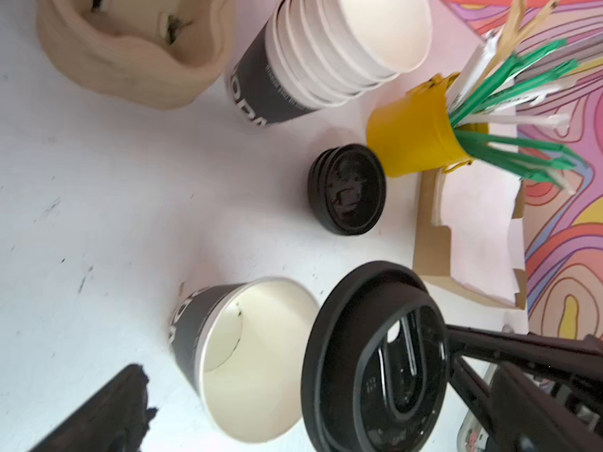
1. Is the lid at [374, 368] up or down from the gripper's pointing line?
Move down.
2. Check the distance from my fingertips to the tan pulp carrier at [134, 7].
About 256 mm straight-line.
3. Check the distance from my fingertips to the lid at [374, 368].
About 61 mm straight-line.
